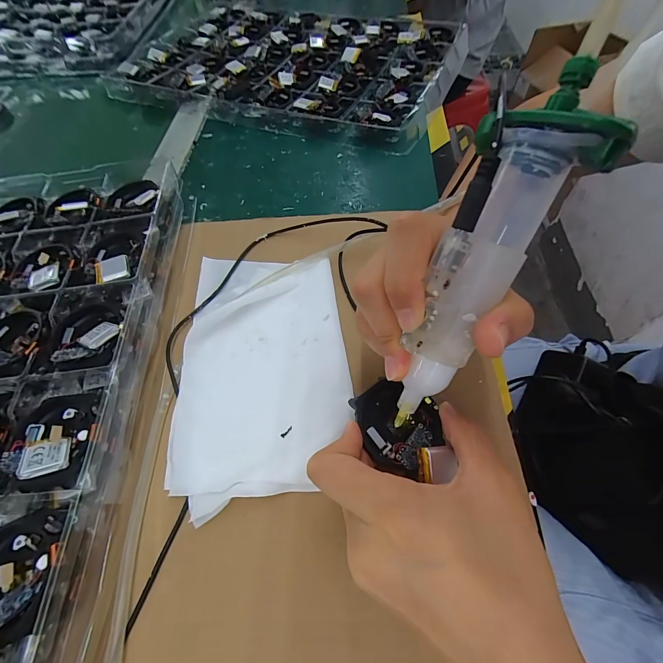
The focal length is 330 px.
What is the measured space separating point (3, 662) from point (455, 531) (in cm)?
21.1

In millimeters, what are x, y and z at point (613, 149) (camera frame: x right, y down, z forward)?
(90, -58, 108)

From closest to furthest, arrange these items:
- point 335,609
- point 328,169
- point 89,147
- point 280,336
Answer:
point 335,609 → point 280,336 → point 328,169 → point 89,147

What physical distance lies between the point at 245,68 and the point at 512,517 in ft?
1.909

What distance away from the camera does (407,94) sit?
41.1 cm

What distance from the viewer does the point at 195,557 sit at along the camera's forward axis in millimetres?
177

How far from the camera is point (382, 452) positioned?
18.2 centimetres

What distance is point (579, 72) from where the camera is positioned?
0.115 metres

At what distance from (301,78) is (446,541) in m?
0.528

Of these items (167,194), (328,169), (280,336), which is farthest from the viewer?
(328,169)

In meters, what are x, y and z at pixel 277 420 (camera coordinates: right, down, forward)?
(-0.036, 0.059, 0.215)

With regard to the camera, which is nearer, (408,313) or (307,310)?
(408,313)

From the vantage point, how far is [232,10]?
1.901 ft

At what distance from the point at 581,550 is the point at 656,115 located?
313 millimetres

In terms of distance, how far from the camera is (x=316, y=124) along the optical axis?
0.385 m

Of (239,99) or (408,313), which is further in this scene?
(239,99)

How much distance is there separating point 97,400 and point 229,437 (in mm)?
87

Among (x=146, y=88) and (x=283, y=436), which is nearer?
(x=283, y=436)

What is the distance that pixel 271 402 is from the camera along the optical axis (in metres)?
0.223

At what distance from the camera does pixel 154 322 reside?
26.1 cm

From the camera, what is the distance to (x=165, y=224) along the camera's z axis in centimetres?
29.9

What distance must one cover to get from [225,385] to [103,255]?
0.506 ft

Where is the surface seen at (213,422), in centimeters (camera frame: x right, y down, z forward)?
(-7.9, 6.0, 21.6)
